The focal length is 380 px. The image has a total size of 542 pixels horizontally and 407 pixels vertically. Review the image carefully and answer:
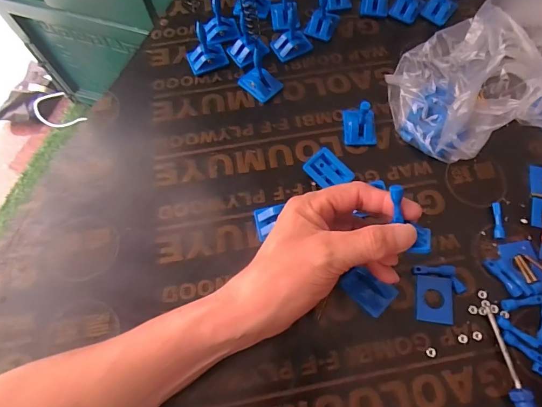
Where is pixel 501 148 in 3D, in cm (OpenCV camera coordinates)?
(26.7, -6.4, 42.8)

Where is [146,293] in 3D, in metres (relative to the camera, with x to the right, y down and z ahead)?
(-0.113, 0.082, 0.357)

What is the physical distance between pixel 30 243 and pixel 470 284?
43.6cm

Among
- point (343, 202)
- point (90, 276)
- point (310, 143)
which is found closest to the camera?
point (343, 202)

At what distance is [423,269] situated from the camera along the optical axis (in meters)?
0.352

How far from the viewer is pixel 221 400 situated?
32.3 cm

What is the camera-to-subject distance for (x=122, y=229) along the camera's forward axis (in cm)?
39.1

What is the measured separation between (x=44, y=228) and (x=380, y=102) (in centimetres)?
39.0

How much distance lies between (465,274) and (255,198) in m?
0.216

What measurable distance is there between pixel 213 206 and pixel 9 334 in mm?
217

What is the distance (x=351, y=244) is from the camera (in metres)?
0.268

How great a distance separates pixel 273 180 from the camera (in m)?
0.402

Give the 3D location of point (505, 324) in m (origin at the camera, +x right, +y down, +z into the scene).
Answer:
(0.205, 0.106, 0.328)

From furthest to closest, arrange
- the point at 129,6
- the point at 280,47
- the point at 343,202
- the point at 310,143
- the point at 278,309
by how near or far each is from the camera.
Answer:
the point at 129,6, the point at 280,47, the point at 310,143, the point at 343,202, the point at 278,309

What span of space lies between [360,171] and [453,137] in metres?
0.096

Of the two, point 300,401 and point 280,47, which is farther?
point 280,47

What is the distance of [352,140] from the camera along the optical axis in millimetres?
410

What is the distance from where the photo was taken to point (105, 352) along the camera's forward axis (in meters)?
0.281

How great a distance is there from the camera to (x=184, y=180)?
40.7 cm

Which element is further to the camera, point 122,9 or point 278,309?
point 122,9

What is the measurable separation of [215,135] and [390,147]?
0.194m

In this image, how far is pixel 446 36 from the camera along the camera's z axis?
0.387 meters

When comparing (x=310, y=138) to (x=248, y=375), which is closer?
(x=248, y=375)
